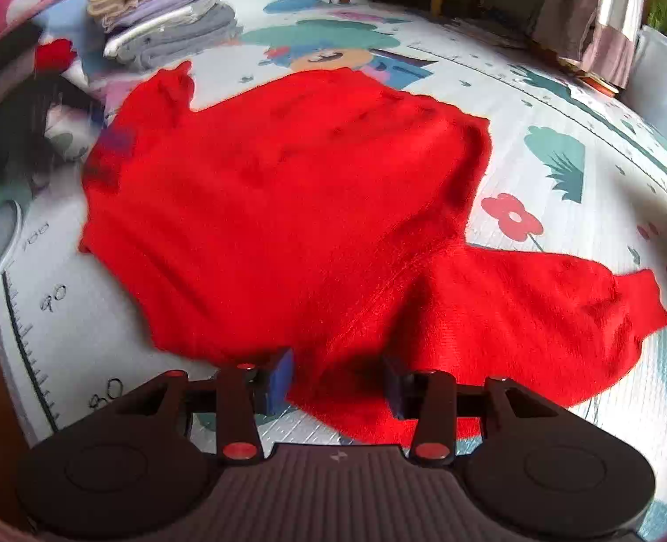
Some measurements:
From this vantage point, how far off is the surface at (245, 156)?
26.2 centimeters

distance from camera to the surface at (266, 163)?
25.5 centimeters

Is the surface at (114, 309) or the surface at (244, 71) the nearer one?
the surface at (114, 309)

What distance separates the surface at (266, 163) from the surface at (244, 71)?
26.8 centimeters

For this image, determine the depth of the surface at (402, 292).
18.2 centimeters

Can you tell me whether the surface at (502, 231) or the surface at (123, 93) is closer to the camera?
the surface at (502, 231)

